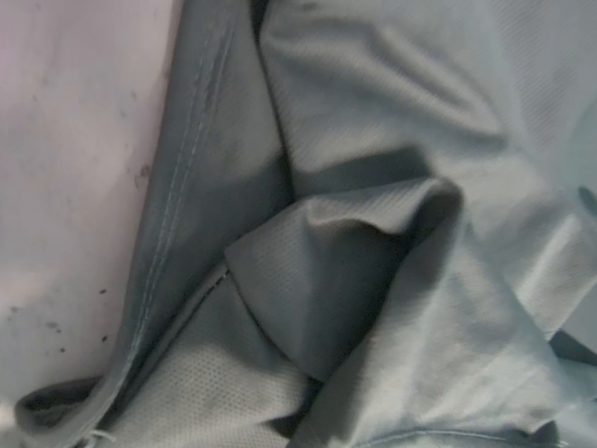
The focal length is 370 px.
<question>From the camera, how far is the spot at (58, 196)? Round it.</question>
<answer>0.08m.</answer>
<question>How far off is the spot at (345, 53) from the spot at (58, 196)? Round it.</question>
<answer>0.08m.</answer>
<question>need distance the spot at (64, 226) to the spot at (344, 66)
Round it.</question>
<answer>0.08m.</answer>
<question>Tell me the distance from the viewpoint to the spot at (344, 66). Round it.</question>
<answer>0.11m.</answer>
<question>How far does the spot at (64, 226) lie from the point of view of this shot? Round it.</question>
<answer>0.08m.</answer>
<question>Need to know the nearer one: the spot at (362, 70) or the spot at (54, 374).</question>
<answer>The spot at (54, 374).</answer>
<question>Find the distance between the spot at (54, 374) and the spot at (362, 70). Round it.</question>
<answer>0.11m.</answer>
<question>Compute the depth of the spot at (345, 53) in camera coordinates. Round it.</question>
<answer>0.11m.</answer>
